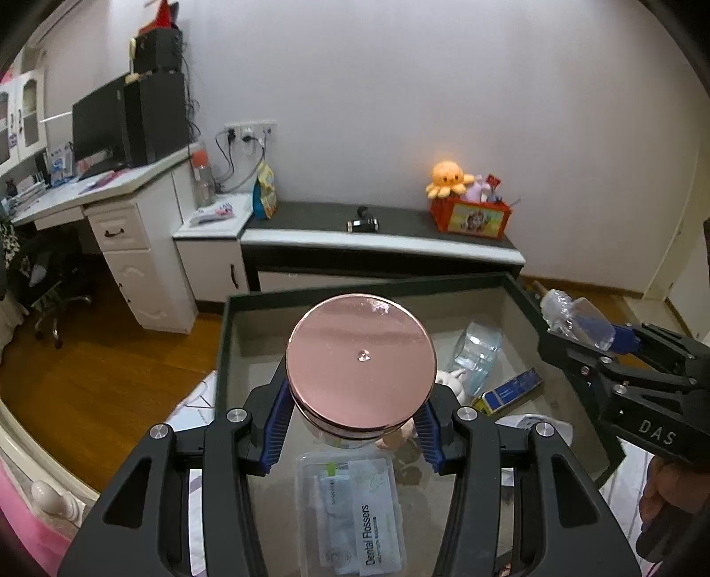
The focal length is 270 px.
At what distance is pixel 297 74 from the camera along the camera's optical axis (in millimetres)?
849

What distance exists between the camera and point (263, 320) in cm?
22.5

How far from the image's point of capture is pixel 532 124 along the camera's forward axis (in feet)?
2.991

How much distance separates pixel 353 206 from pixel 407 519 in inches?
47.78

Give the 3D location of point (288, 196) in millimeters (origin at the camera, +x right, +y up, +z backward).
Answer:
(-284, 452, -1222)

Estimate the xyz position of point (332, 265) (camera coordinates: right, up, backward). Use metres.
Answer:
(-0.059, 0.101, -1.031)

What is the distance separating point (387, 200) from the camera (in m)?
1.232

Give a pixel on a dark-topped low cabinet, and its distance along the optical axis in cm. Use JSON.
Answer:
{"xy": [381, 221], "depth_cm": 111.7}

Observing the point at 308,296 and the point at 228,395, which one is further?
the point at 308,296

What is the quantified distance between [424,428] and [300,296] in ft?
0.523

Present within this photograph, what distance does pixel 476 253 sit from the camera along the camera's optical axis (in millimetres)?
995

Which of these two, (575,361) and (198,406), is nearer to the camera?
(575,361)

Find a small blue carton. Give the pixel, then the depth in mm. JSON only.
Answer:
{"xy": [512, 391], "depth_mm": 196}

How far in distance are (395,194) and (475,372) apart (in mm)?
1155

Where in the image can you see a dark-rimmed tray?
(364, 291)

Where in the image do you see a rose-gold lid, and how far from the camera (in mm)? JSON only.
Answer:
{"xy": [360, 350], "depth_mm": 86}

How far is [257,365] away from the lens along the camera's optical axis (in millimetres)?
223

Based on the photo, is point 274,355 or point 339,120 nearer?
point 274,355

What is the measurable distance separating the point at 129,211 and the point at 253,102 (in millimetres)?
682

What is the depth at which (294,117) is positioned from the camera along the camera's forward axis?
981 mm

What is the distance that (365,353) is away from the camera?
8.5 centimetres
